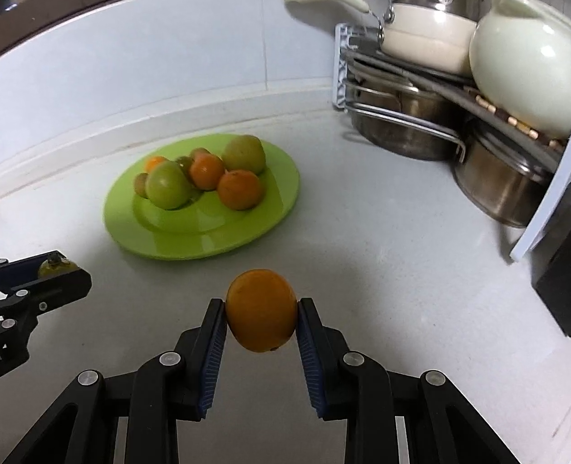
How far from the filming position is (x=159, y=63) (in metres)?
0.343

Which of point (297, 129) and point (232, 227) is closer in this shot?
point (232, 227)

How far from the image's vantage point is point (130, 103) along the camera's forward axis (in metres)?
0.367

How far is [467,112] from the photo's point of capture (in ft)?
1.022

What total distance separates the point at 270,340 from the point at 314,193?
226 millimetres

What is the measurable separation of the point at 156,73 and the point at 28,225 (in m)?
0.304

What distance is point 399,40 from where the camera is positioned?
288mm

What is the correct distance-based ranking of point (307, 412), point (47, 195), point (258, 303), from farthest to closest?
1. point (47, 195)
2. point (307, 412)
3. point (258, 303)

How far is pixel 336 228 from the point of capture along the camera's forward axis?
27.2 centimetres

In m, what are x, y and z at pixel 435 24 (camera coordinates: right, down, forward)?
(0.197, -0.259, 0.243)

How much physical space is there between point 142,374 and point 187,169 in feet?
0.892

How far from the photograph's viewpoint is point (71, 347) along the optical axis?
0.169 meters

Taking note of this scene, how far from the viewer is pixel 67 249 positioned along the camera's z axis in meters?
0.245

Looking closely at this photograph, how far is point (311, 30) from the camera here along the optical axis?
38.6 cm

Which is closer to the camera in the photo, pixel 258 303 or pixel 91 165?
pixel 258 303

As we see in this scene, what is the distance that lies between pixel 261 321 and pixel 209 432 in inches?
4.22

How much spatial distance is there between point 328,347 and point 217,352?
0.039 m

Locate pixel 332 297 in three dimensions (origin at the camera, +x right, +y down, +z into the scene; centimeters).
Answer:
(3.8, 5.2, 21.7)

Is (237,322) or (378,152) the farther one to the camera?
(378,152)

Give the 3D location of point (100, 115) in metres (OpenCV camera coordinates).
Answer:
(-0.299, -0.193, 0.357)

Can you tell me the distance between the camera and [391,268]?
23.7 centimetres

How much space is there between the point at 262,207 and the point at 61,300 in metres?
0.195

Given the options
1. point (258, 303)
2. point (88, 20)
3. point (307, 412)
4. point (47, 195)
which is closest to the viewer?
point (258, 303)
